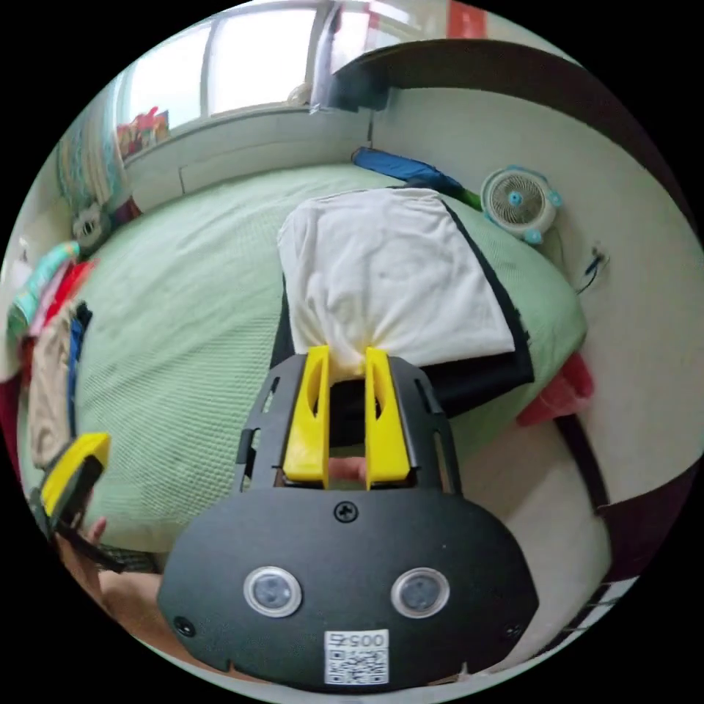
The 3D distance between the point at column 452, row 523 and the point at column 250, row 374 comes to 8.6 inches.
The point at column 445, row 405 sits 6.1 inches from the camera.
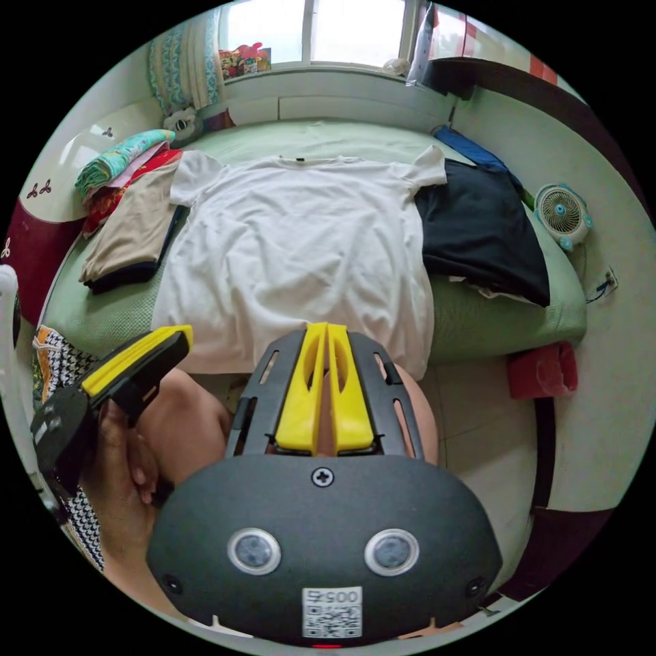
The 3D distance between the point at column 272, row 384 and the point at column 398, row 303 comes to 8.4 inches.
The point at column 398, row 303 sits 9.7 inches from the camera.
